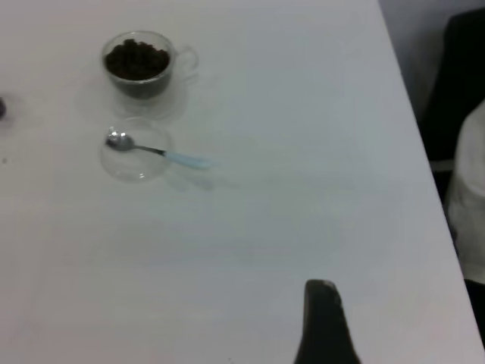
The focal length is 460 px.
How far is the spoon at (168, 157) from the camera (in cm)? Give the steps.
Physical size ≈ 12.6 cm
Edge pixels: (106, 136), (203, 169)
Apparent size = √((203 − 106)² + (169 − 136)²) = 102 px
Distance from the camera = focal length × physical size ÷ apparent size = 460 × 12.6 ÷ 102 = 56.8 cm
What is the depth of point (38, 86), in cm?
59.2
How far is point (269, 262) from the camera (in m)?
0.487
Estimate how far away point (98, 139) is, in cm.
55.6
